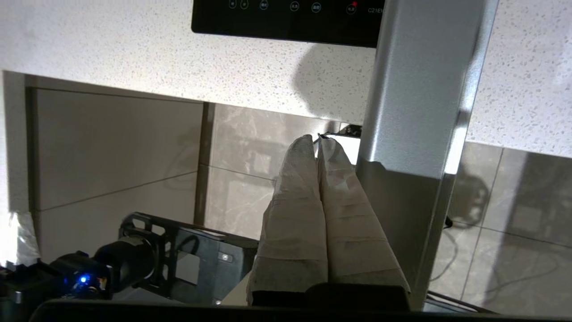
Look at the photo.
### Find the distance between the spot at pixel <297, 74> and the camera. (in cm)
39.1 cm.

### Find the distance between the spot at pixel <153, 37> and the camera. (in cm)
46.8 cm.

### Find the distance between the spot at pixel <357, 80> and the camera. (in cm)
36.5 cm.

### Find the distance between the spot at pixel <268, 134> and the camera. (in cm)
127.2 cm.

